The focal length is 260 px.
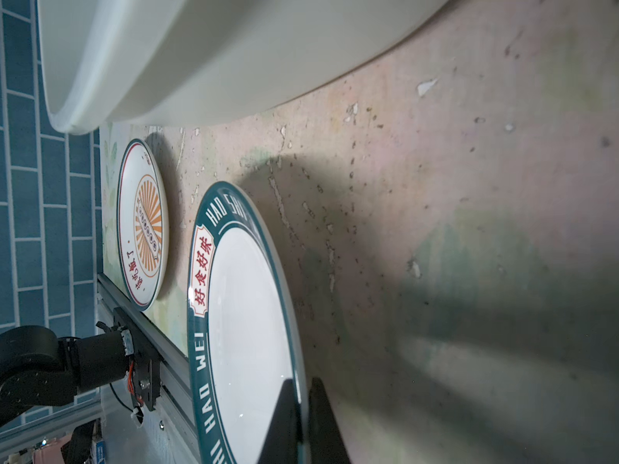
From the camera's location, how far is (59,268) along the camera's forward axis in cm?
52.4

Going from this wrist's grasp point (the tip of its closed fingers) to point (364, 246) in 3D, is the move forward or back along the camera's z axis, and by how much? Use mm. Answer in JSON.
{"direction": "forward", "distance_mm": 23}

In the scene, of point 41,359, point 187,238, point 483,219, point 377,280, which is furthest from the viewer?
point 41,359

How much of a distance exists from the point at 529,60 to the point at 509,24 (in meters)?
0.01

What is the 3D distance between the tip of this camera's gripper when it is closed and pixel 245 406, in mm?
79

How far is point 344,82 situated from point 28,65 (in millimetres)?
686

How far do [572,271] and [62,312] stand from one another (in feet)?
2.53

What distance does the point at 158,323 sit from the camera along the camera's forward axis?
30.1 centimetres

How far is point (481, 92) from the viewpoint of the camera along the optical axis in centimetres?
8.7

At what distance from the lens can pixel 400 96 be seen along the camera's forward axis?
4.08 inches

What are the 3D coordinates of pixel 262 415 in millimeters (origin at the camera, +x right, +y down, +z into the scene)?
(-25, 91, 134)

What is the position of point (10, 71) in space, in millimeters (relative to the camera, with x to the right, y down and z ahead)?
(-542, -272, 462)

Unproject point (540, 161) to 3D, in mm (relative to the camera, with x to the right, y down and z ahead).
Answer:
(65, -19, 77)

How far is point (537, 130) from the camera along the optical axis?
78 mm

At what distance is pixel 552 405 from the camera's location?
7.6 centimetres

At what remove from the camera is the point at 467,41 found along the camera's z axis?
0.09 metres

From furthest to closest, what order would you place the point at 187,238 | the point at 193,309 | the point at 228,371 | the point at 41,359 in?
the point at 41,359, the point at 187,238, the point at 193,309, the point at 228,371

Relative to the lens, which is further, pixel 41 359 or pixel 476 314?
pixel 41 359

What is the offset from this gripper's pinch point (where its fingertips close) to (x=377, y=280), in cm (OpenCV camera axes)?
(3.4, -3.5, 1.9)

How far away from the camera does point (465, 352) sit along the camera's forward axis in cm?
9.0

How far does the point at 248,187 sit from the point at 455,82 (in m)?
0.12

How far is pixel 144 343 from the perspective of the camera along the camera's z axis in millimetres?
313

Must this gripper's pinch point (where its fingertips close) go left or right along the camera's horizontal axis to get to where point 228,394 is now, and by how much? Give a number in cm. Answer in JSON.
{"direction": "left", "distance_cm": 4.8}

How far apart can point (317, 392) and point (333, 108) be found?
0.11 metres

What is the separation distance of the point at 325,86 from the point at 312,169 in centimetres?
3.6

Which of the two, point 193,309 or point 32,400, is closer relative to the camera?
point 193,309
